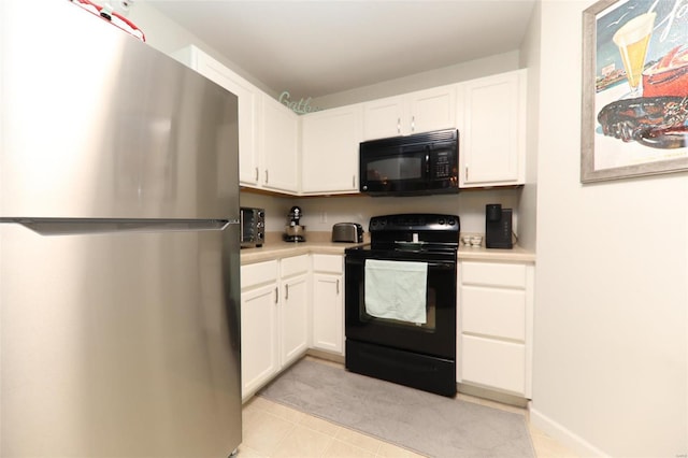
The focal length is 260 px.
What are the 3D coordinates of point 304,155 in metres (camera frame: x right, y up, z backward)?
(-0.35, 0.66, -2.38)

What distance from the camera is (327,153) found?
2305 mm

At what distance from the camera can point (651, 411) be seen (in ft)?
3.43

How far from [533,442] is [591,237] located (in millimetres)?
1038

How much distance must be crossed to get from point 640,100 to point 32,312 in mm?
2077

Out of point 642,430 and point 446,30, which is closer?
point 642,430

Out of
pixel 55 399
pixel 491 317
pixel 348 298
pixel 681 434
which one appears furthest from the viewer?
pixel 348 298

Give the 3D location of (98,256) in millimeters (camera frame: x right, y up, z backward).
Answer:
(-675, -75, -728)

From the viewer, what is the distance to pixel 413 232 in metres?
2.18

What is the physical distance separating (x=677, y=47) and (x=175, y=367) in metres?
2.11

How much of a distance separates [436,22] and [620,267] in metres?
1.69

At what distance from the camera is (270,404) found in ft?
5.18

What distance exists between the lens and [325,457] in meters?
1.22

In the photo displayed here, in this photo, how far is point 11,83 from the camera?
1.91 feet

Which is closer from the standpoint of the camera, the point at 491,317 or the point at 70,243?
the point at 70,243

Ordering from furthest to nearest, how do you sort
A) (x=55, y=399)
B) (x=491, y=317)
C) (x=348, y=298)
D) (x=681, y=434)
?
(x=348, y=298) → (x=491, y=317) → (x=681, y=434) → (x=55, y=399)

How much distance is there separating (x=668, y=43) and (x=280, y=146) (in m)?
2.04

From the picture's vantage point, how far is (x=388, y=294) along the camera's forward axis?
68.9 inches

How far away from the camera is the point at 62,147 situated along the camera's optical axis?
653 millimetres

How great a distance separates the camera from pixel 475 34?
1824 mm

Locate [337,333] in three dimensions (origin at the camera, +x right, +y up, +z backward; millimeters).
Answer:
(-52, -781, -1975)

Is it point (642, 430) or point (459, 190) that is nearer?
point (642, 430)

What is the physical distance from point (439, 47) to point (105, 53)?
2026 mm
